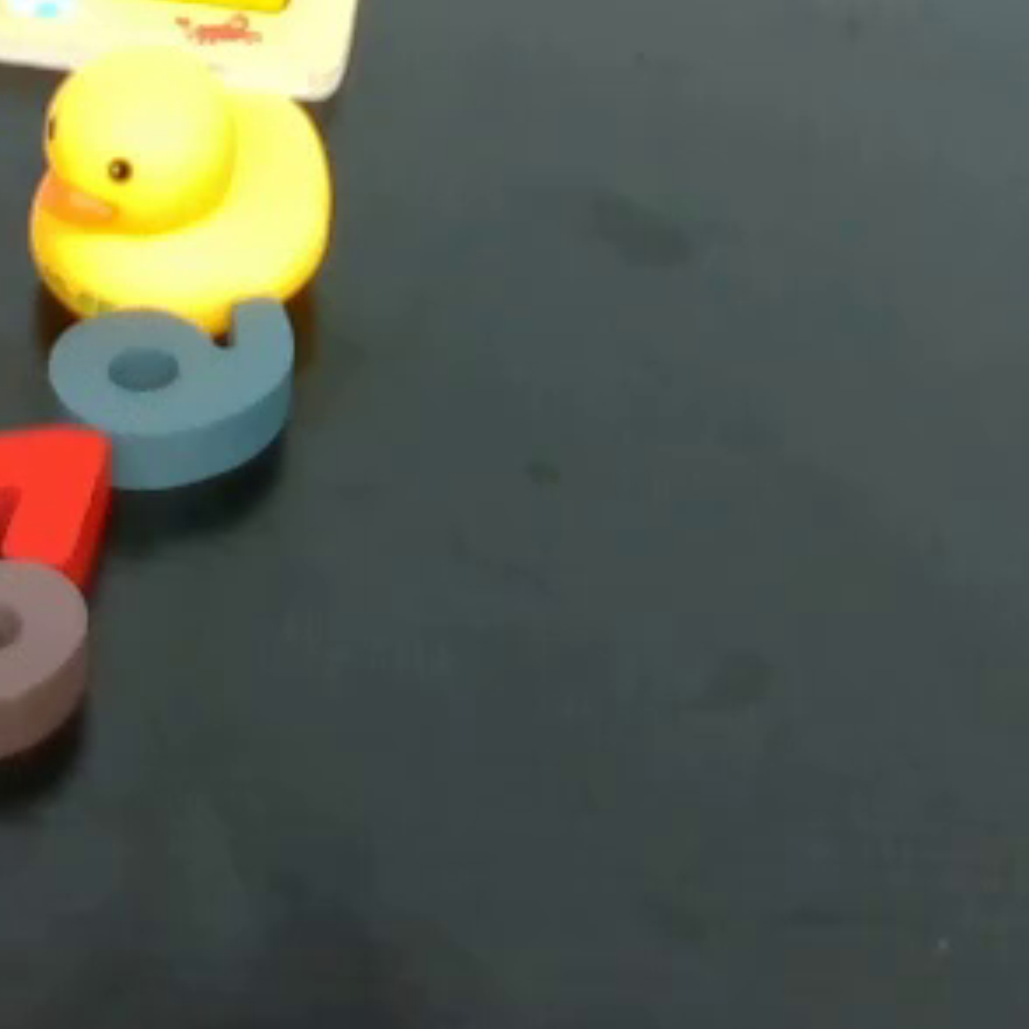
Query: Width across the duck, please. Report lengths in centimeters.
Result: The duck: about 3.7 centimeters.
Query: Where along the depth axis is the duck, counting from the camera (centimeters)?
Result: About 26.1 centimeters.
